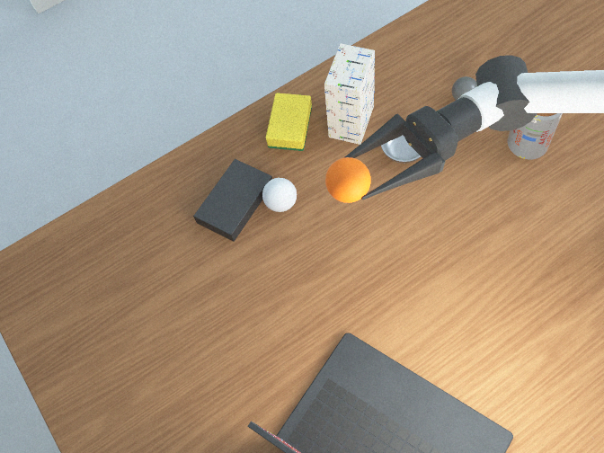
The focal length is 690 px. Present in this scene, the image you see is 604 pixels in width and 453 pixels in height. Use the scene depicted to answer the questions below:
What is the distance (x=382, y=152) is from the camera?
127.4 cm

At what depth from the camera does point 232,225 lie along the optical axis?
119.7 cm

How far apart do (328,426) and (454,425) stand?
0.623 feet

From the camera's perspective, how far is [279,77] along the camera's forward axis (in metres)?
2.17

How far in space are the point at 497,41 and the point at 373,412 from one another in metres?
0.79

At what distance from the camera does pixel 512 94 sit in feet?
3.11

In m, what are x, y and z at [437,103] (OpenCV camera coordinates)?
(0.261, -0.237, 1.315)

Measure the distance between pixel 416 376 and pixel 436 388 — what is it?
36 mm

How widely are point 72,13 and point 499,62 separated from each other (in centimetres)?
182.2

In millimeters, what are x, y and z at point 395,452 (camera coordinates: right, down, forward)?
(140, 336, 1014)

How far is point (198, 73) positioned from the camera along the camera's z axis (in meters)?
2.20

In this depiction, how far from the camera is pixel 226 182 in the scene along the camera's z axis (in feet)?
4.06

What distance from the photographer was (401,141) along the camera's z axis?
50.27 inches

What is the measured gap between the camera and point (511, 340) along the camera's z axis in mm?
1089

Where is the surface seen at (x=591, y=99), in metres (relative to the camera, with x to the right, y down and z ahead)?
(0.385, -0.169, 0.896)

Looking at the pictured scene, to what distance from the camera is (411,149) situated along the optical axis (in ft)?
4.16
